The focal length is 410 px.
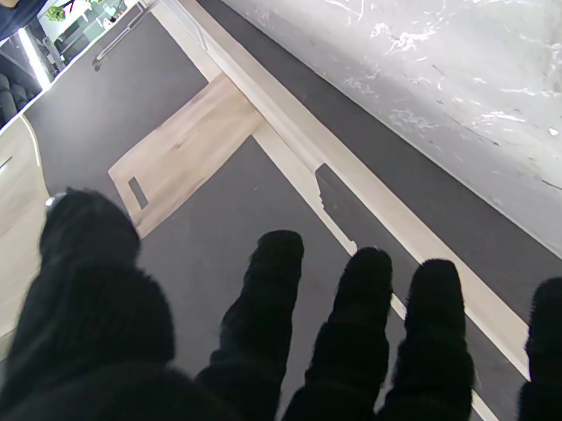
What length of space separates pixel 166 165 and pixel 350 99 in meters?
0.383

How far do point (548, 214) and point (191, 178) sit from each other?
1.763 feet

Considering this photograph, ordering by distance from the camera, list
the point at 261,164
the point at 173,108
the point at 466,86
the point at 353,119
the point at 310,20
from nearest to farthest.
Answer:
the point at 466,86 → the point at 310,20 → the point at 353,119 → the point at 261,164 → the point at 173,108

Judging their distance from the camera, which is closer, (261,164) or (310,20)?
(310,20)

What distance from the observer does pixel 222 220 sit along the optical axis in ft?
2.122

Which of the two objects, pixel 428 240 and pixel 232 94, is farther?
pixel 232 94

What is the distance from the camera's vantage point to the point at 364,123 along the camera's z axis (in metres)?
0.528

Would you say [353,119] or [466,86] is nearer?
[466,86]

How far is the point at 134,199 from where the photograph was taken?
73.9 cm

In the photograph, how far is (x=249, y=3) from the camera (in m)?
0.567

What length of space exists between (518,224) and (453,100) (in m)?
0.151

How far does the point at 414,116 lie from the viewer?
1.297ft

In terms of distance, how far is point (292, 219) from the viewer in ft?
1.951

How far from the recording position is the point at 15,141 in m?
0.935

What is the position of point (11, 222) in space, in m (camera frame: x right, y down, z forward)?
(-0.536, 0.024, 0.804)

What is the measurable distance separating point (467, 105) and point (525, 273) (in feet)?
0.660

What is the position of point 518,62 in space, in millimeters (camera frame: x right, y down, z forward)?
(132, -83, 228)

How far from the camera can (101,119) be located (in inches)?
34.38

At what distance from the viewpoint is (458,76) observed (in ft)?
0.944

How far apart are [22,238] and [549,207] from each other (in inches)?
32.97

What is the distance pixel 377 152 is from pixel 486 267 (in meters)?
0.198

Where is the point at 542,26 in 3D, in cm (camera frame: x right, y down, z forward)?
(12.6, -8.9, 19.7)

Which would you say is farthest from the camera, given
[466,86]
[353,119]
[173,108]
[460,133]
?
[173,108]
